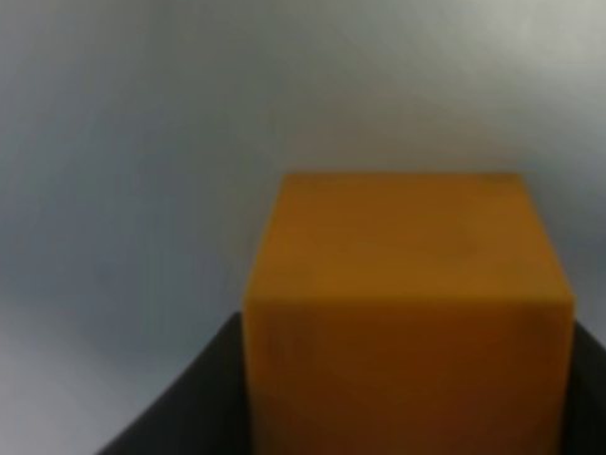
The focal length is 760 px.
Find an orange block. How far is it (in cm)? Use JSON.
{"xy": [408, 307], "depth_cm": 9.3}
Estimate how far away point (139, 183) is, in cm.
14.3
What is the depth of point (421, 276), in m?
0.097
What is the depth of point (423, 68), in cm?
13.2
